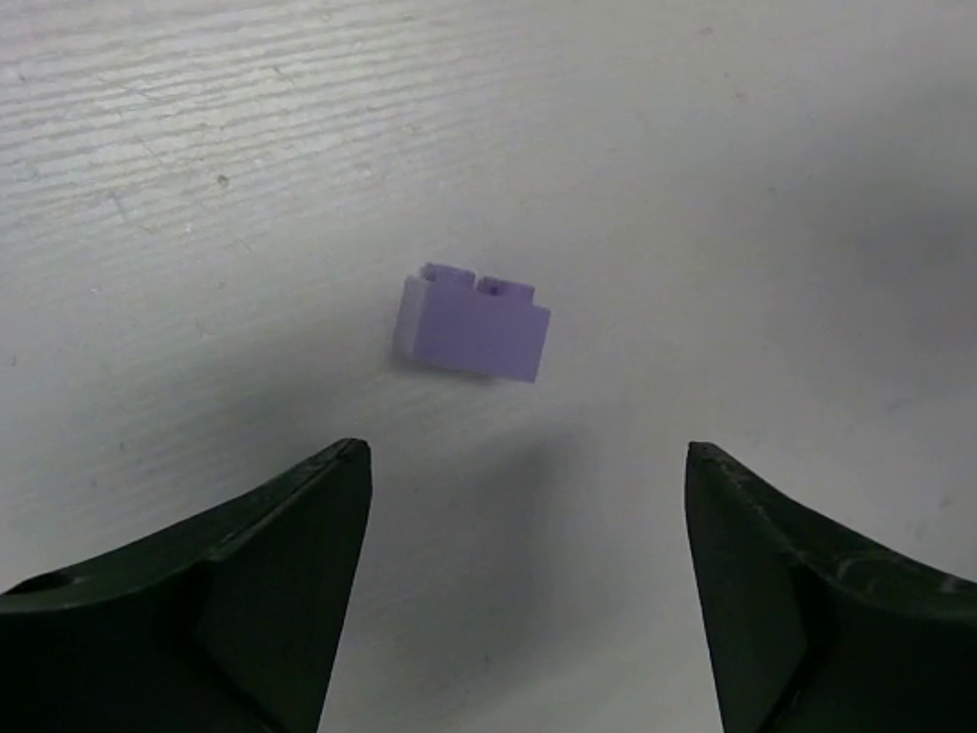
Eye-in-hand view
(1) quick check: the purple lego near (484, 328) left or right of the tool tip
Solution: left
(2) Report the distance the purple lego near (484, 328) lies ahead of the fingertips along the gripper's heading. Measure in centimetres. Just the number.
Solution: 3.7
